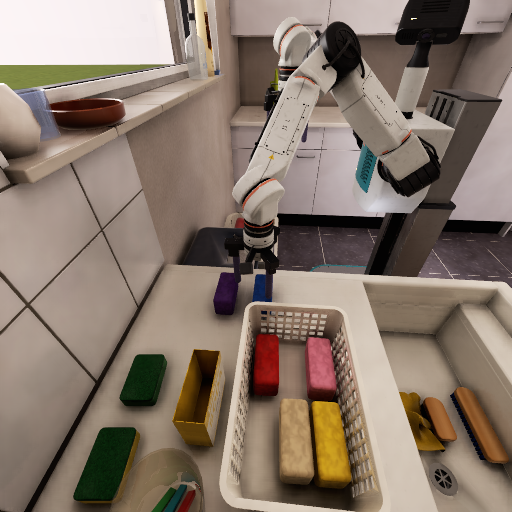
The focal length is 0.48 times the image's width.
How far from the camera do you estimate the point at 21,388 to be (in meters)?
0.38

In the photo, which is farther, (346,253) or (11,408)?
(346,253)

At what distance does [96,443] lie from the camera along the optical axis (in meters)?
0.44

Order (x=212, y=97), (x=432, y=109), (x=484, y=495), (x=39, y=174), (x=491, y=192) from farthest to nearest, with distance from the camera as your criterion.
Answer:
1. (x=491, y=192)
2. (x=212, y=97)
3. (x=432, y=109)
4. (x=484, y=495)
5. (x=39, y=174)

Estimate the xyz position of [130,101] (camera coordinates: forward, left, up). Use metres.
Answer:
(0.753, 0.370, 0.456)

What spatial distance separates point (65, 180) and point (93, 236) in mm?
116

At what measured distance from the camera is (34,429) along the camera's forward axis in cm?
39.9

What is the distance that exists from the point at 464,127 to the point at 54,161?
1.02m

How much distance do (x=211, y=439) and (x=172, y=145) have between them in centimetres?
84.9

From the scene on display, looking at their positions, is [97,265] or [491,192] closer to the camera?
[97,265]

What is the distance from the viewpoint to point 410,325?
2.880 feet

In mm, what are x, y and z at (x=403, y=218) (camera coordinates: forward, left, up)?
(1025, -592, 151)

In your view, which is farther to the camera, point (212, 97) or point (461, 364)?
point (212, 97)

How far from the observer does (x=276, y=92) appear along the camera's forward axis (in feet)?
2.68

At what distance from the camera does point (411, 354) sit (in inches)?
33.30

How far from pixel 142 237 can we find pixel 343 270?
120.9cm

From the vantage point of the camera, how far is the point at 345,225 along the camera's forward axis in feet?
7.78

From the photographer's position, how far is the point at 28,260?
1.233ft

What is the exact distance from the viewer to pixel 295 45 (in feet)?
2.25

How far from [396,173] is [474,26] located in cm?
182.1

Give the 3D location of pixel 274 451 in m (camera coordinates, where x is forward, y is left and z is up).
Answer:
(0.449, -0.033, -0.344)

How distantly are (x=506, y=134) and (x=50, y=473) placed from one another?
2730 millimetres

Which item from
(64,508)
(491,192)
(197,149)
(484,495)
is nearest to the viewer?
(64,508)
